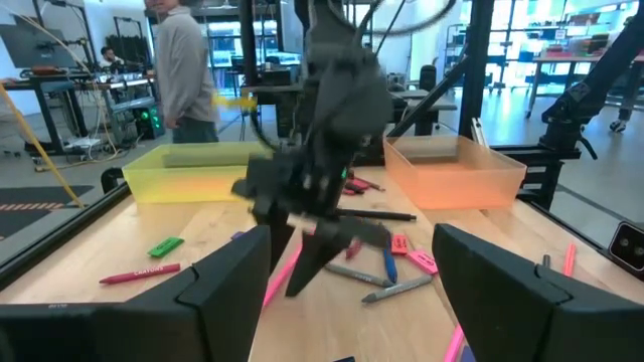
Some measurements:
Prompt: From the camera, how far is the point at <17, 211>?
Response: ~257.9 centimeters

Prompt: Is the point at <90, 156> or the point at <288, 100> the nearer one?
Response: The point at <288, 100>

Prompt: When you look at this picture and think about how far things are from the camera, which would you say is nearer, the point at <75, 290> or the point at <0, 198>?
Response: The point at <75, 290>

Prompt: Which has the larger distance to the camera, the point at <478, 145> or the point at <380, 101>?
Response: The point at <478, 145>

